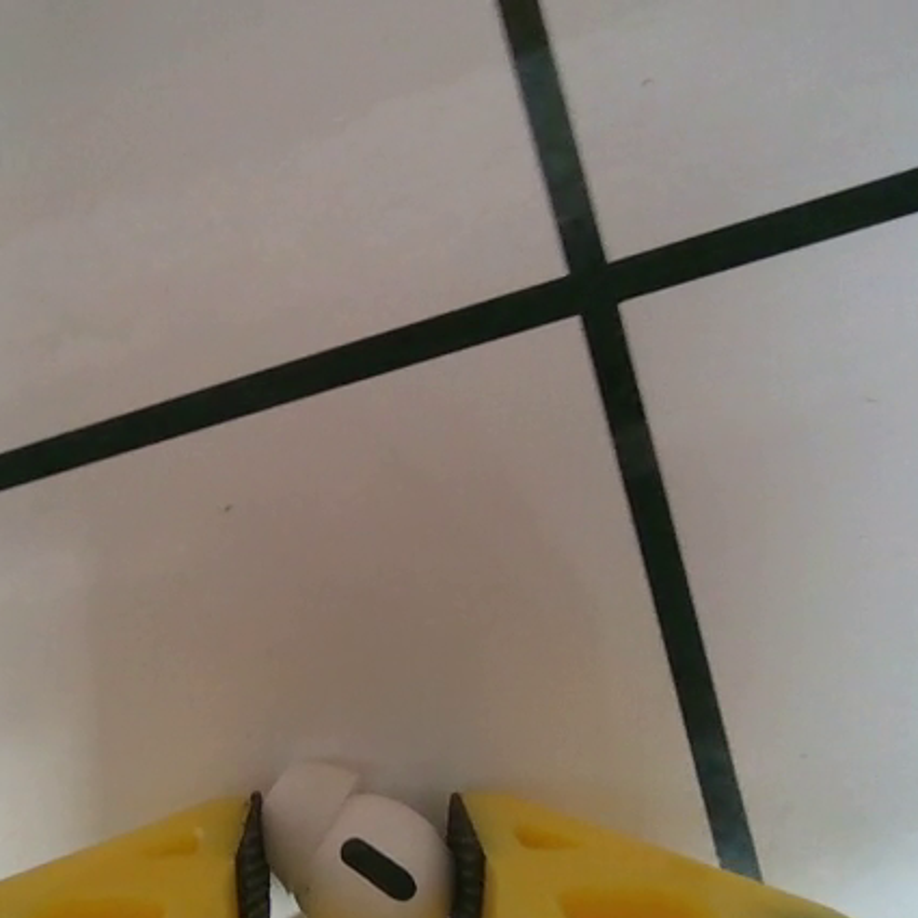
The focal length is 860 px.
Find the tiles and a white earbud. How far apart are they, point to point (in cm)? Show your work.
Tiles: pixel (299, 497), depth ≈ 9.0 cm
White earbud: pixel (381, 875), depth ≈ 8.4 cm
Difference across the image ≈ 3.8 cm
Depth difference = 9.0 − 8.4 = 0.6 cm
Straight-line distance = √(difference across the image² + depth difference²) = √(3.8² + 0.6²) = 3.8 cm
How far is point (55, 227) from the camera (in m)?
0.089
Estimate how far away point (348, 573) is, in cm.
9.1
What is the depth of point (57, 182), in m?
0.088
